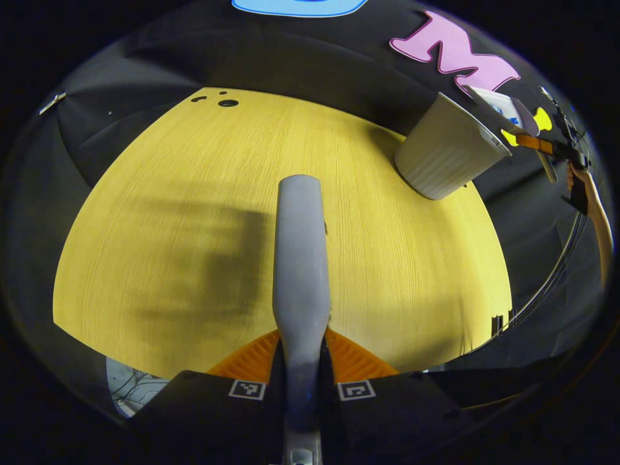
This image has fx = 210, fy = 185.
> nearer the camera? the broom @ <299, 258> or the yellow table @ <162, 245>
the broom
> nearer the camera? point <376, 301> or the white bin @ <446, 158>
point <376, 301>
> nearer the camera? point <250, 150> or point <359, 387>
point <359, 387>
